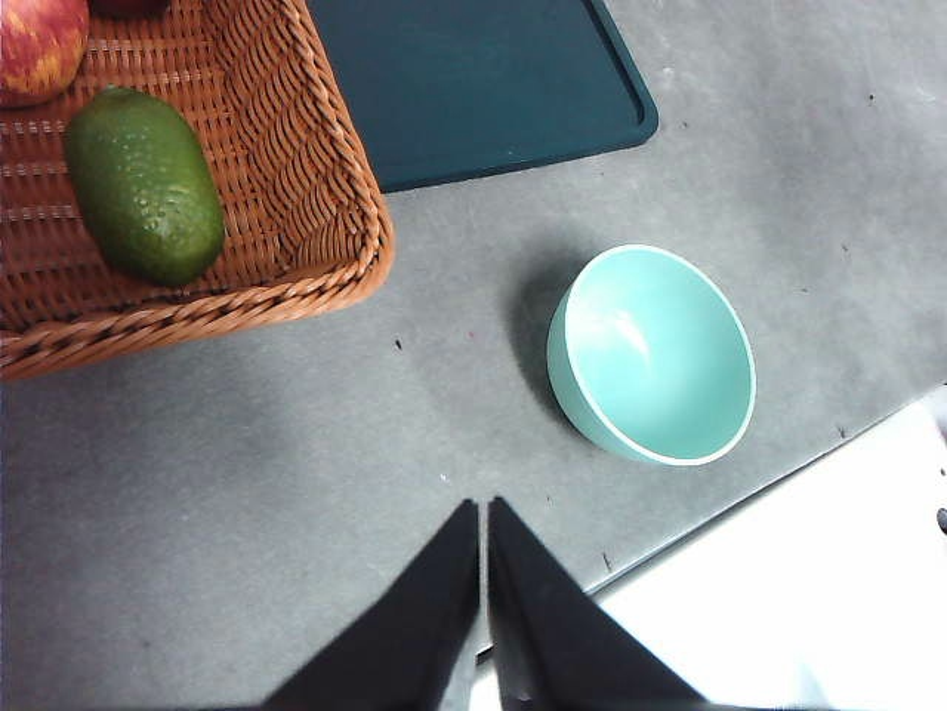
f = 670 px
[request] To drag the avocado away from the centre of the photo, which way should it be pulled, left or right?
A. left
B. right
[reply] A. left
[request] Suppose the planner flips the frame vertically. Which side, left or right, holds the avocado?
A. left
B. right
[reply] A. left
